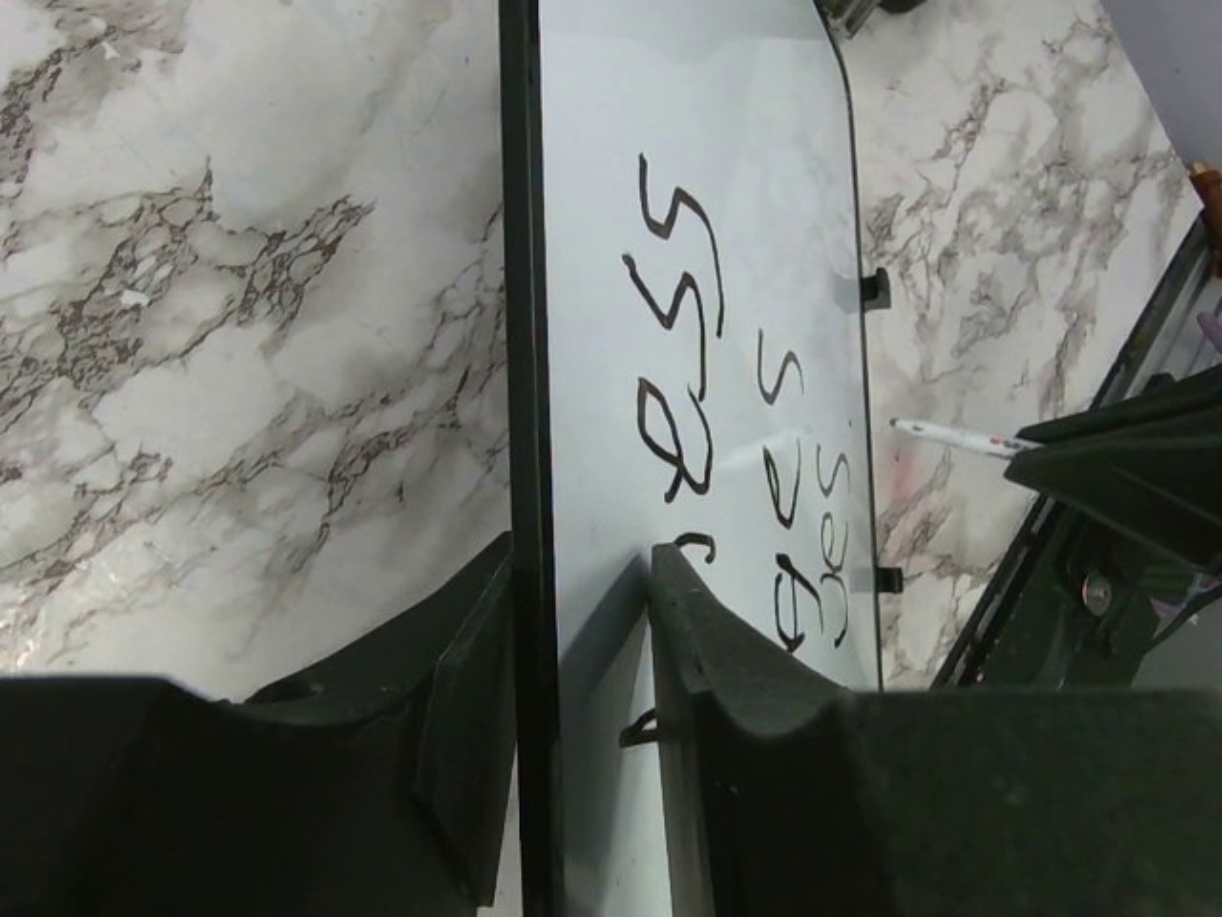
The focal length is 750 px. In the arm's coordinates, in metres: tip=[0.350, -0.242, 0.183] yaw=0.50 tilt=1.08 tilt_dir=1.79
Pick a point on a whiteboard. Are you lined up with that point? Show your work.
Whiteboard: pixel (711, 425)
Going straight down, the gripper lands at: (584, 561)
Error right in the image ≈ 0.041 m
Error up in the image ≈ 0.033 m
Image right, in the arm's axes = (cos(yaw), sin(yaw)) = (cos(0.50), sin(0.50)) = (0.878, 0.479)
Image up, in the arm's axes = (-sin(yaw), cos(yaw)) = (-0.479, 0.878)
Move = error right · image right + error up · image up = 0.041 · (0.878, 0.479) + 0.033 · (-0.479, 0.878) = (0.020, 0.049) m
Goal = tip + move = (0.350, -0.242) + (0.020, 0.049) = (0.370, -0.193) m
Distance to move = √(0.020² + 0.049²) = 0.053 m
Lined up (within 0.02 m)? 0.053 ≥ 0.02, so no
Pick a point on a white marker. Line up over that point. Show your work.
White marker: pixel (1003, 447)
Going straight down, the gripper lands at: (584, 561)
Error right in the image ≈ 0.221 m
Error up in the image ≈ 0.048 m
Image right, in the arm's axes = (cos(yaw), sin(yaw)) = (cos(0.50), sin(0.50)) = (0.878, 0.479)
Image up, in the arm's axes = (-sin(yaw), cos(yaw)) = (-0.479, 0.878)
Move = error right · image right + error up · image up = 0.221 · (0.878, 0.479) + 0.048 · (-0.479, 0.878) = (0.171, 0.148) m
Goal = tip + move = (0.350, -0.242) + (0.171, 0.148) = (0.521, -0.094) m
Distance to move = √(0.171² + 0.148²) = 0.226 m
Lined up already (within 0.02 m)? 0.226 ≥ 0.02, so no
